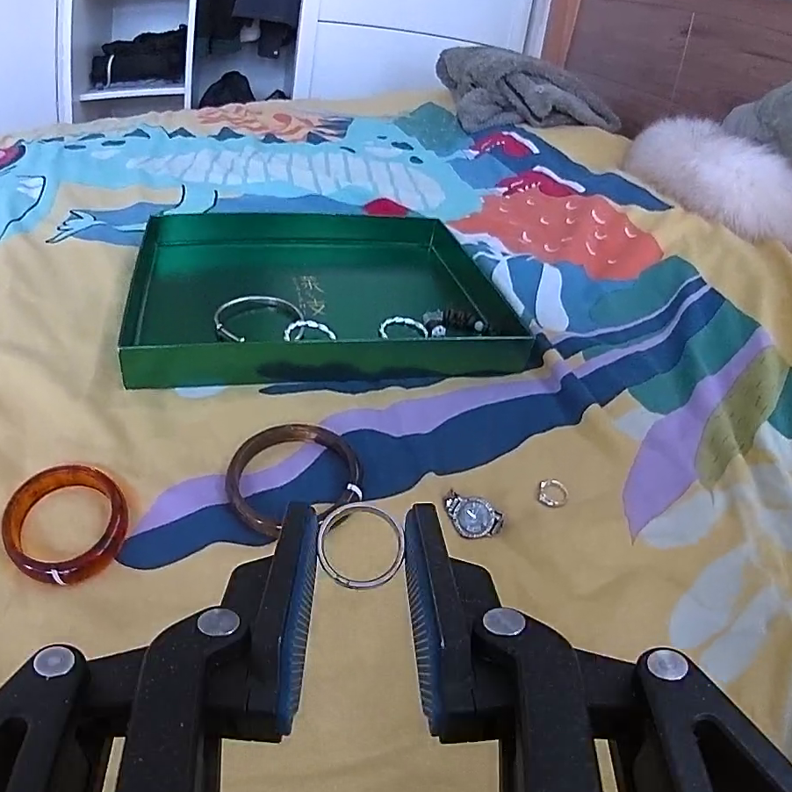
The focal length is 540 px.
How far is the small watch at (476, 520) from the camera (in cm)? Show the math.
Physical span ≈ 3.5 cm
Edges: (450, 494), (492, 536)
Apparent span = √((492 - 450)² + (536 - 494)²) = 59 px
Depth = focal length · physical span / apparent span = 540 · 3.5 / 59 = 32.0 cm
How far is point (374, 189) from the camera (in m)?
0.68
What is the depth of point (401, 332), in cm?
43.4
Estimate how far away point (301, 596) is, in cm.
9.2
